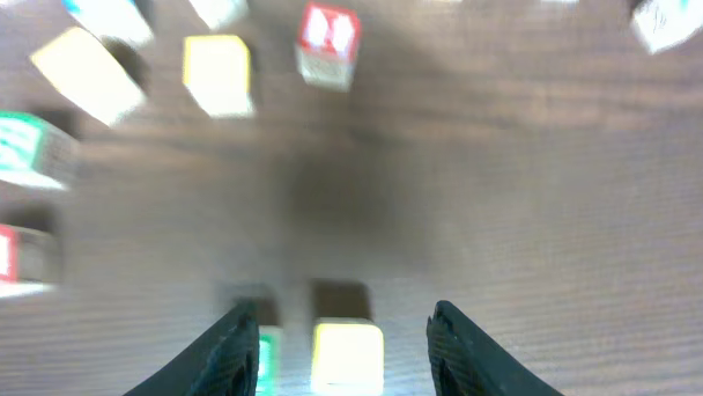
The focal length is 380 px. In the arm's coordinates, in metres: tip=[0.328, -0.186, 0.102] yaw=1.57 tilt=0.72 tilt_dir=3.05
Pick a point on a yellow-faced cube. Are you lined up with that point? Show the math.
Yellow-faced cube: pixel (347, 354)
Where the gripper would land if lowered vertically: (322, 306)
Gap right in the image: about 0.011 m
Gap up in the image: about -0.020 m
Image right, in the arm's axes = (cos(yaw), sin(yaw)) = (cos(1.57), sin(1.57)) = (0.001, 1.000)
Image up, in the arm's axes = (-sin(yaw), cos(yaw)) = (-1.000, 0.001)
Move = gap right * image right + gap up * image up = 0.011 * (0.001, 1.000) + (-0.020) * (-1.000, 0.001) = (0.020, 0.011) m
Target = tip + move = (0.328, -0.186) + (0.020, 0.011) = (0.348, -0.175) m
Length of the move = sqrt(0.020^2 + 0.011^2) = 0.023 m
Lined up (within 0.02 m)? 0.023 >= 0.02, so no
